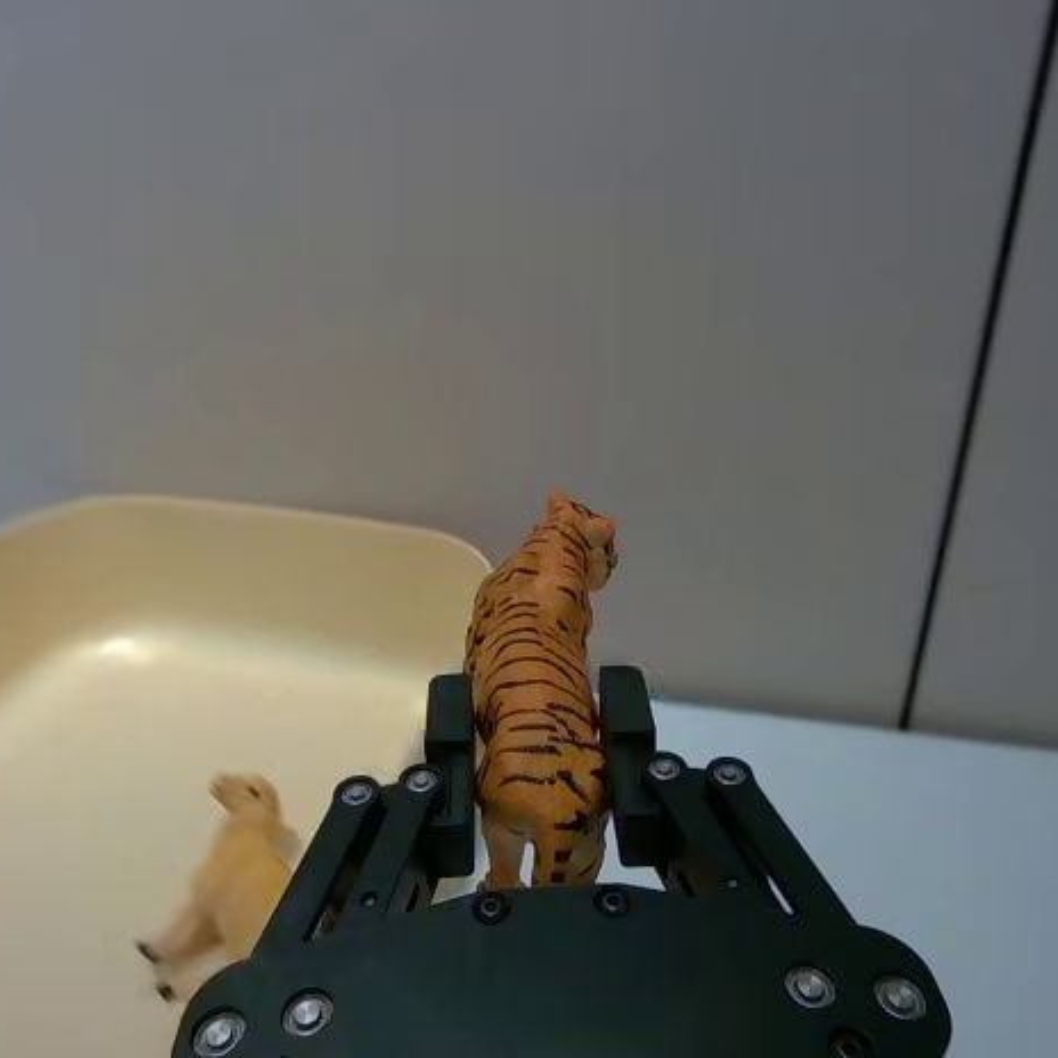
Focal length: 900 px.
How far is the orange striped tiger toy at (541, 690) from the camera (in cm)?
16.8
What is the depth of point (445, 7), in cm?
28.7
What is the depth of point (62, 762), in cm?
39.0
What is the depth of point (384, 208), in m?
0.328
